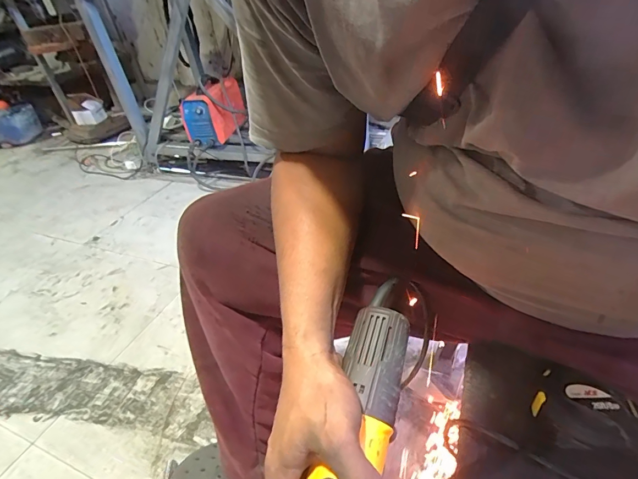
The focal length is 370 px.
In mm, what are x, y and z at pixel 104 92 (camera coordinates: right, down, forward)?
(-1203, -826, 2133)

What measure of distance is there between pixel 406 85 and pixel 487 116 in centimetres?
5.6

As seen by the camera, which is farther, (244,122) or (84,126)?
(84,126)

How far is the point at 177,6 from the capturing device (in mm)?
1240

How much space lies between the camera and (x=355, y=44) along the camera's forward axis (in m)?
0.24

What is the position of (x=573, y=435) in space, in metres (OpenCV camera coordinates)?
(0.231, 0.177, 0.330)

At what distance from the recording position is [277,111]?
35.8 cm

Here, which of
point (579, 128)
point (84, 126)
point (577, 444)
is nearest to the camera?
point (579, 128)

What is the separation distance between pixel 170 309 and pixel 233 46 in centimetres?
174.8

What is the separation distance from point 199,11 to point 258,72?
2.33m

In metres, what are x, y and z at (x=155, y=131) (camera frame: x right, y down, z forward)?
(-0.742, -0.494, 1.723)

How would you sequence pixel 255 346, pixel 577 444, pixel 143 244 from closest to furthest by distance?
pixel 577 444, pixel 255 346, pixel 143 244

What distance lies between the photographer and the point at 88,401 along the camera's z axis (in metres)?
0.93

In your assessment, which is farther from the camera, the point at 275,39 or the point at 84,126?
the point at 84,126

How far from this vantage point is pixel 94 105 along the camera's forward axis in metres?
2.08

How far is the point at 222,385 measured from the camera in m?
0.61

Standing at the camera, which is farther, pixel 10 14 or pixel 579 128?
pixel 10 14

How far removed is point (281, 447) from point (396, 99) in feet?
0.91

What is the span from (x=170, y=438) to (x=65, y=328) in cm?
54.9

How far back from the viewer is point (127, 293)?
4.049 feet

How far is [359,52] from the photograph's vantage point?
0.24 metres

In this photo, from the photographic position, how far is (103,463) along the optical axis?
806 millimetres

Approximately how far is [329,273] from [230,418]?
390 mm
